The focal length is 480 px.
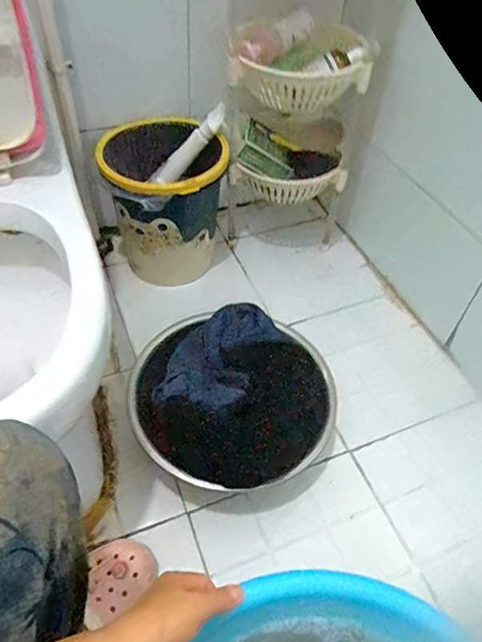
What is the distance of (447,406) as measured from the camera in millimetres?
939

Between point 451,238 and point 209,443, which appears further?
point 451,238

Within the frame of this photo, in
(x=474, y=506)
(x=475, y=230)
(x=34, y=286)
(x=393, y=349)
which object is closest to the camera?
(x=34, y=286)

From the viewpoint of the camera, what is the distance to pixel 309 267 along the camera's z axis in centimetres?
117.0

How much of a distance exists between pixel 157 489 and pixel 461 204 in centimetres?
93.4

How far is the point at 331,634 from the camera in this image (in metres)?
0.463

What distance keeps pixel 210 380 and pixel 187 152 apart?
521mm

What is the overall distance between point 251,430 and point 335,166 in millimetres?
589

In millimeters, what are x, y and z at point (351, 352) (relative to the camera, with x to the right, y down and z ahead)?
(229, 66, 1010)

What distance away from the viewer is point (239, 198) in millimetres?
1230

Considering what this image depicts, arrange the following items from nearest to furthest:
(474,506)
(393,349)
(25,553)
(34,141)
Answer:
(25,553), (34,141), (474,506), (393,349)

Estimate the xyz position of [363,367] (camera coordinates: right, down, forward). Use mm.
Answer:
(251, 95, 988)

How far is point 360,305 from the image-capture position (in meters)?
1.097

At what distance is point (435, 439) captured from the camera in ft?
2.927

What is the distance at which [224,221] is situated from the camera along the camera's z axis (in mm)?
1177

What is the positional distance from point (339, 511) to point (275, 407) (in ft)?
0.685

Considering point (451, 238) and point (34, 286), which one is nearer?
point (34, 286)

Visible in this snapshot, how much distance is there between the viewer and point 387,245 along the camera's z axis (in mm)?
1224

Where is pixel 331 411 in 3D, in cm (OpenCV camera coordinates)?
(14.3, 14.3, 76.2)

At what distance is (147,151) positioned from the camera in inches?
40.29

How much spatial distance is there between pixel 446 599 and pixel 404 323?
0.536 metres

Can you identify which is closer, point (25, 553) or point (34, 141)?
point (25, 553)

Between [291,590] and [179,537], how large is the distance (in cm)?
34.4
